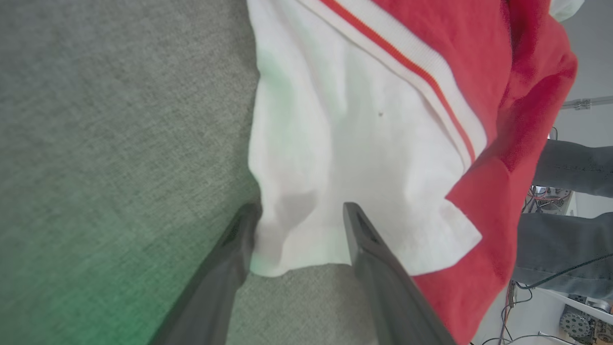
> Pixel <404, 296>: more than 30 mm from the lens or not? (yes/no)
yes
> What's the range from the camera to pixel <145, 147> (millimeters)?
~82 mm
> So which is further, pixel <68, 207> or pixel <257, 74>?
pixel <257, 74>
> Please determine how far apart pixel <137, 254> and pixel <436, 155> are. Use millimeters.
~127 mm
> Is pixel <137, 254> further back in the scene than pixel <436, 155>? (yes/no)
no
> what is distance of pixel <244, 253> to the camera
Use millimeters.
~84 mm
